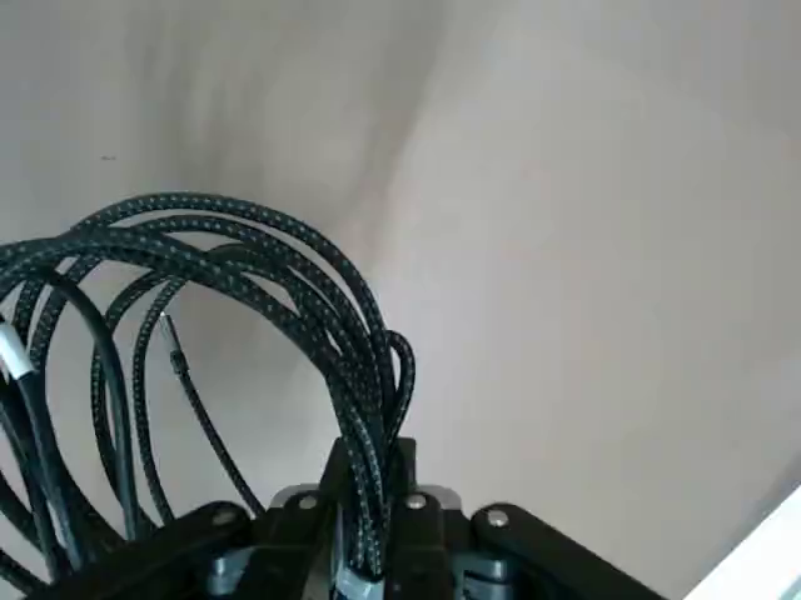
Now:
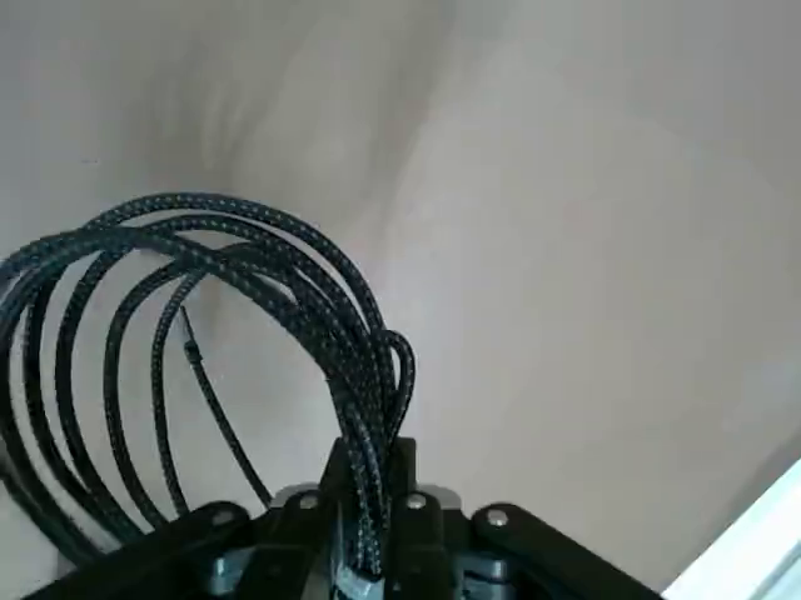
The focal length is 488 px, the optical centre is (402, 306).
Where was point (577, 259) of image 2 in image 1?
[617, 241]
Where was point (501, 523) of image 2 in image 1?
on the gripper
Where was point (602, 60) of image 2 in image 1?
[646, 35]
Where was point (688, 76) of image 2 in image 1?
[736, 48]
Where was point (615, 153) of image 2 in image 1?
[657, 131]
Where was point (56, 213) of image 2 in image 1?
[91, 207]
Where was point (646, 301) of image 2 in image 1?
[687, 284]
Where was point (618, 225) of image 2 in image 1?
[660, 206]
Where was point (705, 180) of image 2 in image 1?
[751, 157]
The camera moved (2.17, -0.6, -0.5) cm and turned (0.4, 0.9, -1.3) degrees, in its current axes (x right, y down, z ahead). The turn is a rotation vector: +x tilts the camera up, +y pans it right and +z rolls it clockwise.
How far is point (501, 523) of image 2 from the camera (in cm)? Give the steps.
Match in image 1: it moves with the camera, so can't triangulate
Depth ≈ 10.0 cm
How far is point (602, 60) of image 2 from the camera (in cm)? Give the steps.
Match in image 1: (646, 35)
Lens distortion: small
With the camera's turn undone = (646, 35) rotated by (-0.4, -0.9, 1.3) degrees = (642, 47)
Parallax in x = 642 − 602 = 40 px
Pixels from centre = 642 − 402 = 240 px
Depth = (focal length × move right − pixels from centre × move ahead) / parallax = (488 × 2.17 − 240 × (-0.5)) / 40 = (1058.96 − (-120)) / 40 = 1178.96 / 40 = 29.5 cm
